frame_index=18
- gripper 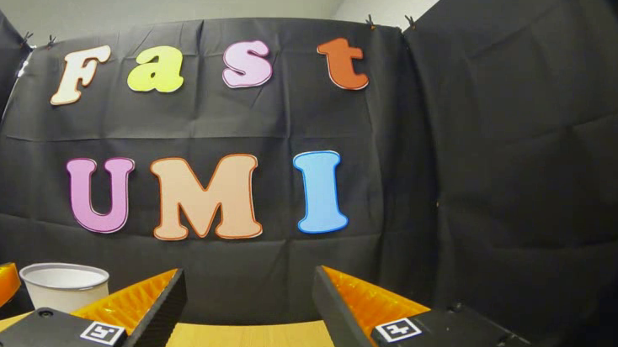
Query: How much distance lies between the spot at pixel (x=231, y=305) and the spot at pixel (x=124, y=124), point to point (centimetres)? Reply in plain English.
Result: Straight-line distance, the spot at pixel (x=231, y=305) to the spot at pixel (x=124, y=124): 83.7 cm.
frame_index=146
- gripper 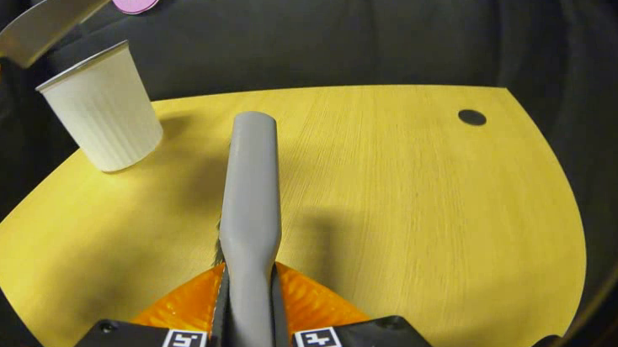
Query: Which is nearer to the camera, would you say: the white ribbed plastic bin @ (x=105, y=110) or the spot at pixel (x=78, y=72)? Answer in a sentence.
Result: In the comparison between the white ribbed plastic bin @ (x=105, y=110) and the spot at pixel (x=78, y=72), the closer to the camera is the spot at pixel (x=78, y=72).
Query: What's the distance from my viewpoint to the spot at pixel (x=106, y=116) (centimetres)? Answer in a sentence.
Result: The range from the camera to the spot at pixel (x=106, y=116) is 30.7 cm.
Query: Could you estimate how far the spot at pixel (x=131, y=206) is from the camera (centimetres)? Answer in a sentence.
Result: Relative to the camera, the spot at pixel (x=131, y=206) sits at a depth of 30.9 cm.
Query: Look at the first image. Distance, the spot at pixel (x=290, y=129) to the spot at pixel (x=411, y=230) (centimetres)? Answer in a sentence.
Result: Taking depth into account, the spot at pixel (x=290, y=129) and the spot at pixel (x=411, y=230) are 63.6 cm apart.
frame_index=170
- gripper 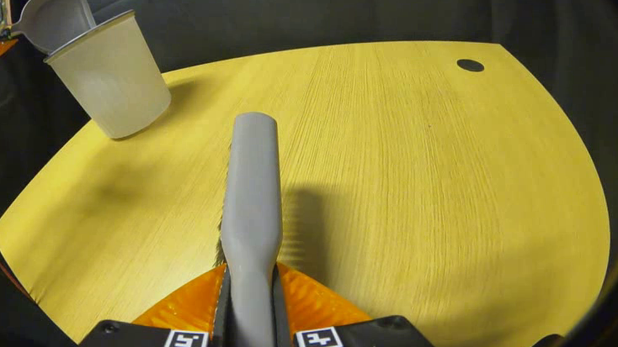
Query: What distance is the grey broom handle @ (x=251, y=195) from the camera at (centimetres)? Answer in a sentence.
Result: Seen from the camera, the grey broom handle @ (x=251, y=195) lies at a depth of 13.3 cm.
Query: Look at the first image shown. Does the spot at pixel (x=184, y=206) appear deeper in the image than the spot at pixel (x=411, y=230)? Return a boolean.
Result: false
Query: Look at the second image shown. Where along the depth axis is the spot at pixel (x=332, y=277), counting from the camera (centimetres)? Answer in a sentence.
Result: Measured from the camera, the spot at pixel (x=332, y=277) is 21.8 cm away.
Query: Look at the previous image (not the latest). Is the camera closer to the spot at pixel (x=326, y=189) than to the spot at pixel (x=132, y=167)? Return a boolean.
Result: true
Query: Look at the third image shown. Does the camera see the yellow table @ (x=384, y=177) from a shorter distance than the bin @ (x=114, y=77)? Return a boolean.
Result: true
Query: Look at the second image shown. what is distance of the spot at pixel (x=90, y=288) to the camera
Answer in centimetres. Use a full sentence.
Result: The distance between the camera and the spot at pixel (x=90, y=288) comes out to 20.2 cm.
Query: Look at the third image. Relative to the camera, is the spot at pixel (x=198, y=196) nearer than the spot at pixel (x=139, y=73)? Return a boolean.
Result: true
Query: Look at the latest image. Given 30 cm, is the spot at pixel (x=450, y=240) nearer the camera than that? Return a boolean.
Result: true
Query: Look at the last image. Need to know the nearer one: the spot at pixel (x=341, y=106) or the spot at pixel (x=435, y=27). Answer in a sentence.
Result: Of the spot at pixel (x=341, y=106) and the spot at pixel (x=435, y=27), nearest the camera position is the spot at pixel (x=341, y=106).
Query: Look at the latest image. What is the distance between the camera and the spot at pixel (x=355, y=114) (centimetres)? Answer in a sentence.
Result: From the lens, the spot at pixel (x=355, y=114) is about 30.8 cm away.
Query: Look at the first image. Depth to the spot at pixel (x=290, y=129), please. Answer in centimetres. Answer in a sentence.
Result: Relative to the camera, the spot at pixel (x=290, y=129) sits at a depth of 93.7 cm.
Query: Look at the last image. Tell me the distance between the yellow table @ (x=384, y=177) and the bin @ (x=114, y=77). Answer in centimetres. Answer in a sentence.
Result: The actual distance between the yellow table @ (x=384, y=177) and the bin @ (x=114, y=77) is close to 38.3 cm.
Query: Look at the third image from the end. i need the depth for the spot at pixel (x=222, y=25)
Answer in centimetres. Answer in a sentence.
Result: The camera sees the spot at pixel (x=222, y=25) at a depth of 95.6 cm.
